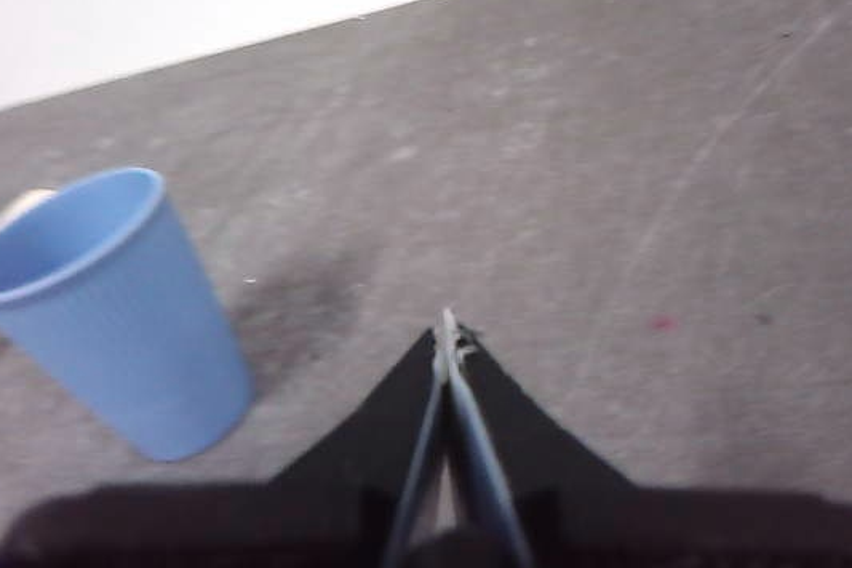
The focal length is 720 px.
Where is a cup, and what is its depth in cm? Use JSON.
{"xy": [91, 280], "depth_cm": 25.0}
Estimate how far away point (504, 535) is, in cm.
7.8
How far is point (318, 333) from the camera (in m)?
0.349
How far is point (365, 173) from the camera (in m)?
0.470
